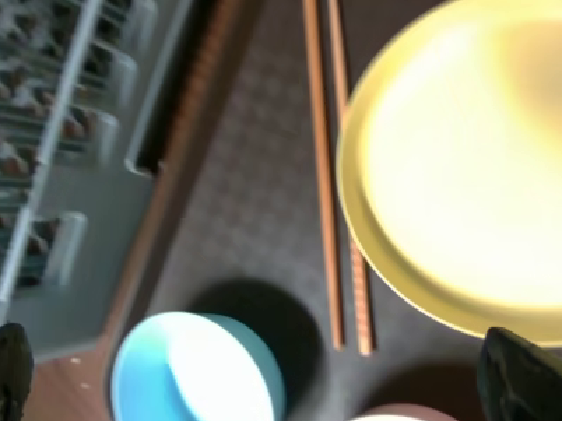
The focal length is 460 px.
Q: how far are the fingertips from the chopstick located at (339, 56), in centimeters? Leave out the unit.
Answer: 23.6
